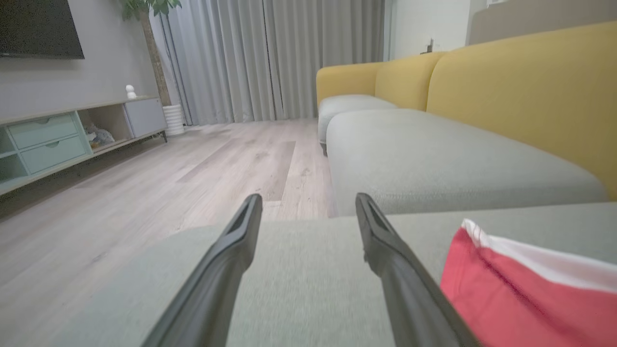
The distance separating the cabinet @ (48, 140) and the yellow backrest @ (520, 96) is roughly 243.3 cm.
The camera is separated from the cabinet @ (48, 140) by 140.2 cm.
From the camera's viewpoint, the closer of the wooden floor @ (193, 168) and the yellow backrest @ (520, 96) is the yellow backrest.
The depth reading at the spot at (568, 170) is 51.0 cm.
